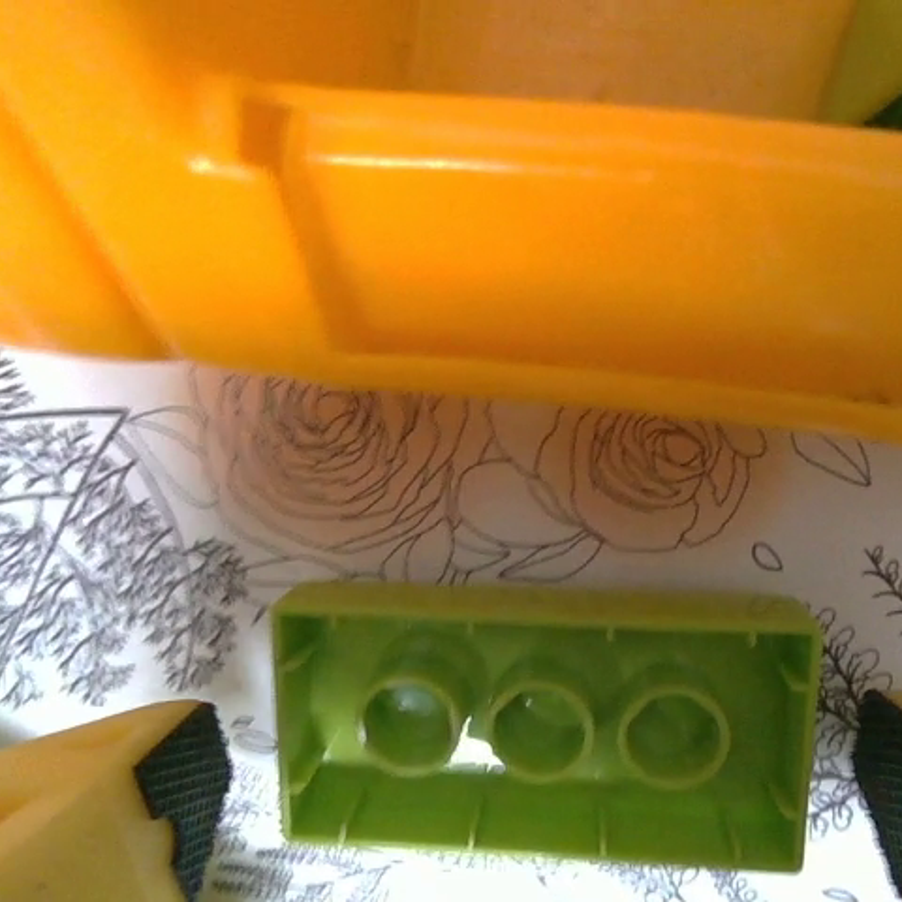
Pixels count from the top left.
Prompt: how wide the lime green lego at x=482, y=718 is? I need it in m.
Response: 0.032m

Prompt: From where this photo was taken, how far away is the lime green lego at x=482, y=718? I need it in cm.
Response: 9.3cm

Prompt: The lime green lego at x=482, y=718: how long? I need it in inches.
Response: 2.5in

